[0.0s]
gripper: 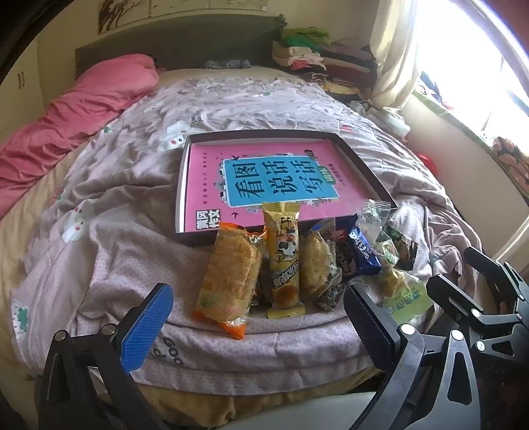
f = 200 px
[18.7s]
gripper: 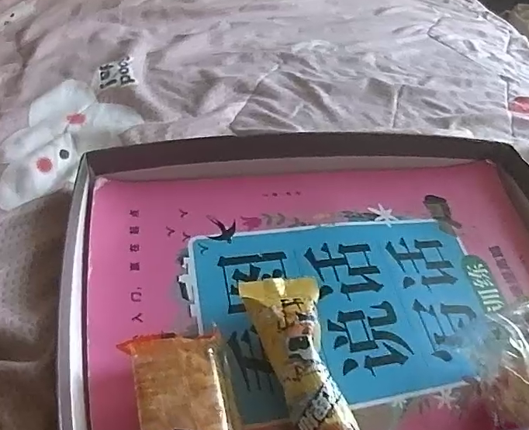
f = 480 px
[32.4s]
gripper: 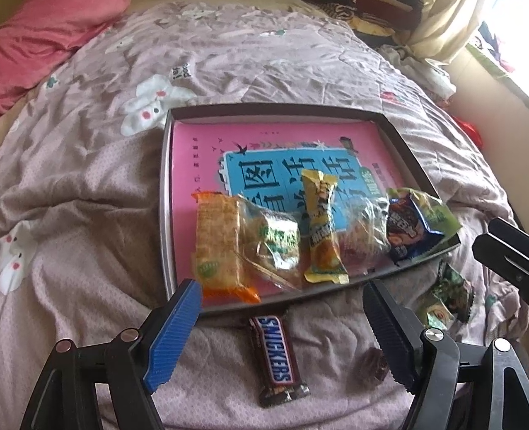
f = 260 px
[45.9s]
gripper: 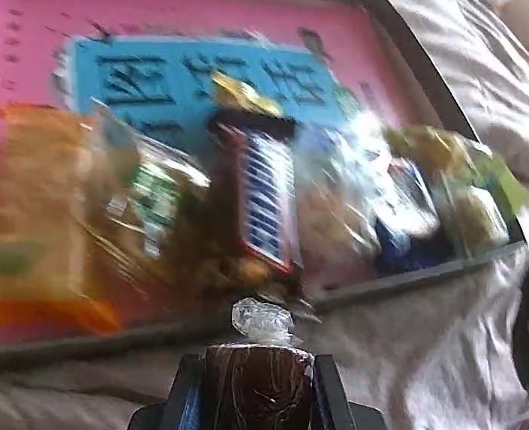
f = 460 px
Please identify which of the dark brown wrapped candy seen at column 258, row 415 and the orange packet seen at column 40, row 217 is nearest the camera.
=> The dark brown wrapped candy
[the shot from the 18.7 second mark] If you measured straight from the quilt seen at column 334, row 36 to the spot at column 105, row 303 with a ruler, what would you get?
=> Around 41.7 centimeters
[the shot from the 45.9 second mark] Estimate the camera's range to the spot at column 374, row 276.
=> Around 20.3 centimeters
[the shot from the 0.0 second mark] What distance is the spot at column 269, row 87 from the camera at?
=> Around 74.9 centimeters
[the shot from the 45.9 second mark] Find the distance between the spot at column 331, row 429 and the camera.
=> Around 8.9 centimeters
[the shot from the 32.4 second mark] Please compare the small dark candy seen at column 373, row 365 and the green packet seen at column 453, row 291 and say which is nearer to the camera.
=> The small dark candy
